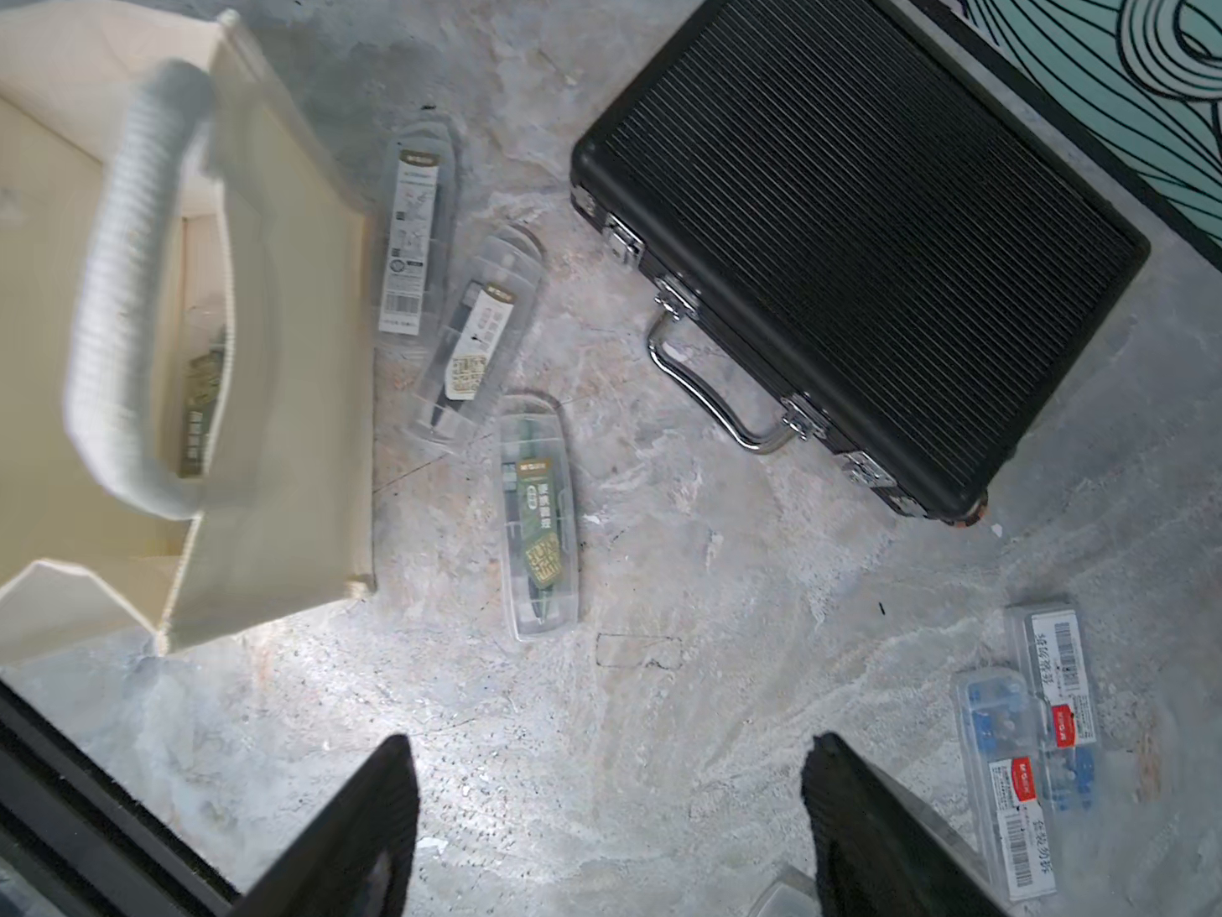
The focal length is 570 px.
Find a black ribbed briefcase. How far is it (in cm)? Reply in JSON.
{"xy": [861, 229], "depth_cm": 34.4}
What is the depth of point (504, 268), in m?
0.379
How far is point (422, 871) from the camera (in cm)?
34.5
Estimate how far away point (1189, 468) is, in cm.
42.0
